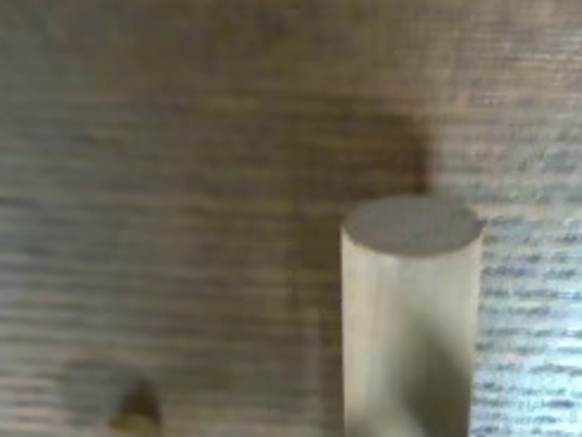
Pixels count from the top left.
What is the Euclidean distance between pixel <96, 10> and pixel <100, 416>? Give it in inches. Just the number.

2.2

How far back from the lens is pixel <100, 416>? Give it in inches. Just the number.

4.3

Give an estimate of the distance between pixel <435, 103> and pixel <469, 257>. Give it in inches. Just the number.

0.9

How far apart are pixel <17, 336> and pixel <483, 205> in real space, point to point? Give it in inches. Just the number.

2.5

Say whether pixel <17, 336> is located less than 5.9 inches from the camera that shot this.

Yes.

